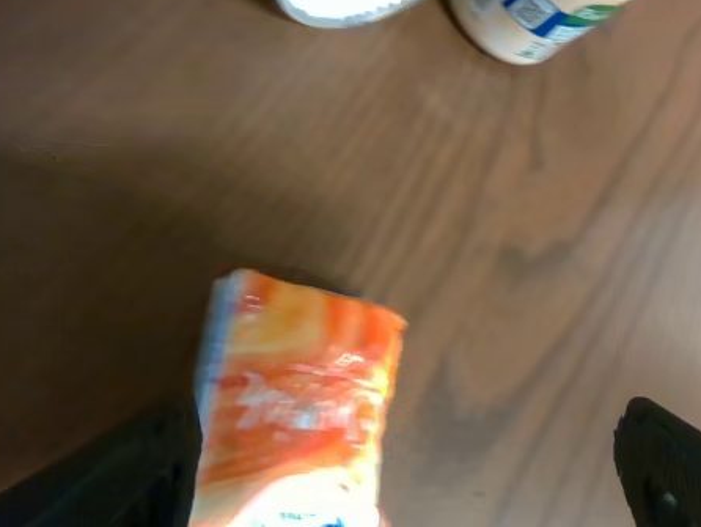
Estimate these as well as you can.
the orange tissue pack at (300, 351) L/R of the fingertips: left
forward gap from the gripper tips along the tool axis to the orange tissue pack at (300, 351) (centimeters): 4
